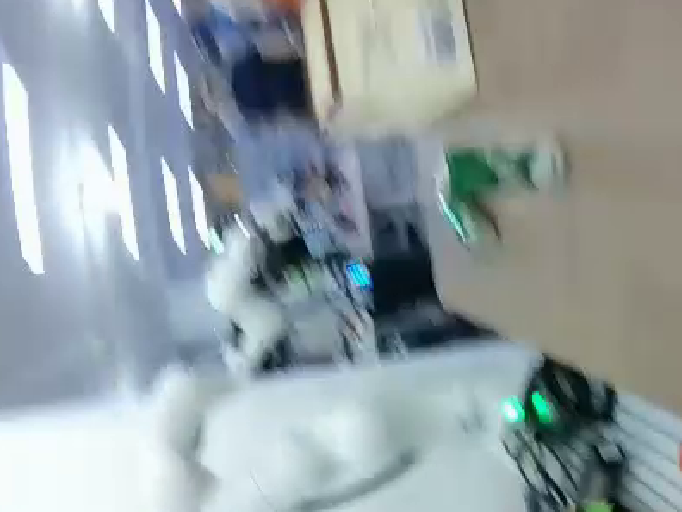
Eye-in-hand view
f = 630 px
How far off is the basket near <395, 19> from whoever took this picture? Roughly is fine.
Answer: ~81 centimetres.
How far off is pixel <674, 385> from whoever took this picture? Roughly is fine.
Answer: ~52 centimetres.
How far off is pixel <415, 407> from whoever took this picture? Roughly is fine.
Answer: ~102 centimetres.
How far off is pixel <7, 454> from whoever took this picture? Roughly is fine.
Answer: ~130 centimetres.
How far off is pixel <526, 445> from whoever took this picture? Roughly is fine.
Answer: ~98 centimetres.
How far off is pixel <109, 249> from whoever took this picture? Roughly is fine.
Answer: ~407 centimetres.
